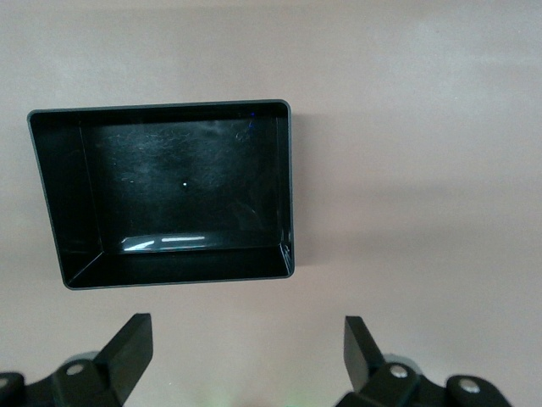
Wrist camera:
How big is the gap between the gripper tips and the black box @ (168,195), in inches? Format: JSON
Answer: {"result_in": 16.0}
